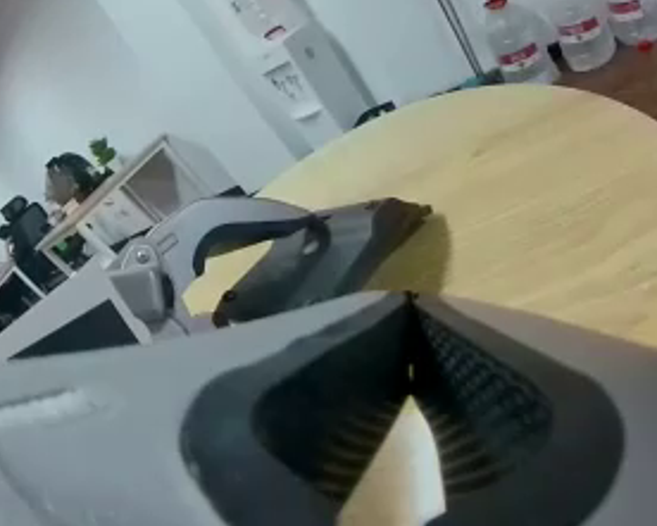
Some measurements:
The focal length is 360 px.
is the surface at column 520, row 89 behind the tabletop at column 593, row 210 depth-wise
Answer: Yes.
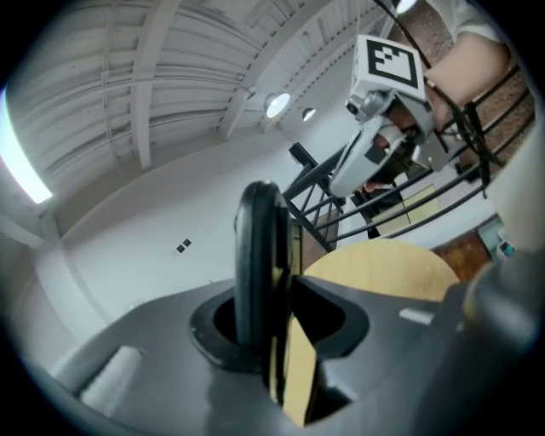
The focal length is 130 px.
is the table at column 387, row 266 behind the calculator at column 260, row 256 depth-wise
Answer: Yes.
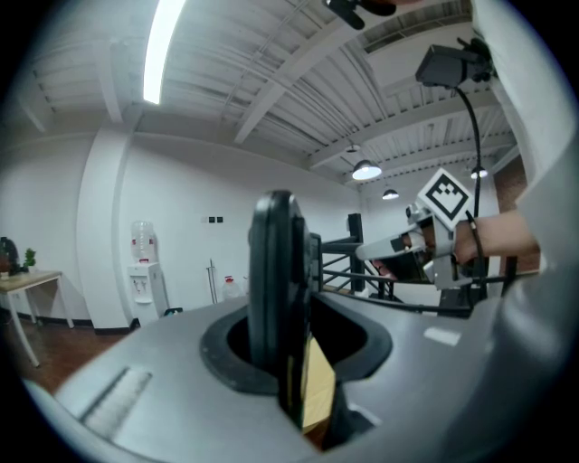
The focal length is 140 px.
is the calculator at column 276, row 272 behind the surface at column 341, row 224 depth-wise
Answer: No.
